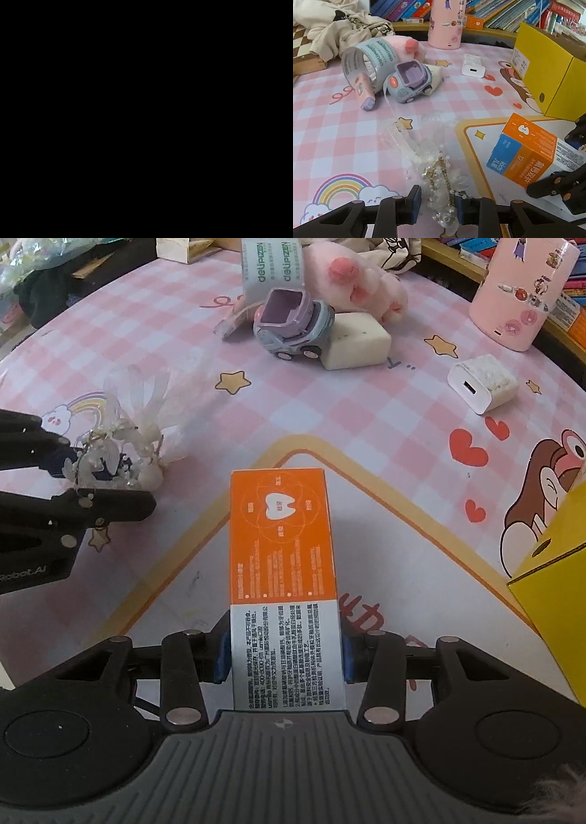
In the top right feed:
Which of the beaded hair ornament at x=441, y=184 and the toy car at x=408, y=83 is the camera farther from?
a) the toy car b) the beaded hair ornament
a
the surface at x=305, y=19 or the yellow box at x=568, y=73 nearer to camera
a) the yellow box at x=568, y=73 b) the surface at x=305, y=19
a
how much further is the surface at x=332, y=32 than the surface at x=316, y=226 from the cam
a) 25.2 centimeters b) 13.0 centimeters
a
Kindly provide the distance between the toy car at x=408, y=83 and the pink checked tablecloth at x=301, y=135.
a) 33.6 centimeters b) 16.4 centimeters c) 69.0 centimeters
b
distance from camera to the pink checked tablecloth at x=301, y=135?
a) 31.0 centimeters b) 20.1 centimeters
b
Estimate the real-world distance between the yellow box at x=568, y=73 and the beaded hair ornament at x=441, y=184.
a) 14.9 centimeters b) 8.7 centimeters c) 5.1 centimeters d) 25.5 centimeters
d
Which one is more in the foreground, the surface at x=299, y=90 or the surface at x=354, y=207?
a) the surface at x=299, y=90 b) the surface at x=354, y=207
b
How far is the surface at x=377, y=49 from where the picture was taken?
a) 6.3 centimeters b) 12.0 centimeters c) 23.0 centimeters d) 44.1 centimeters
c
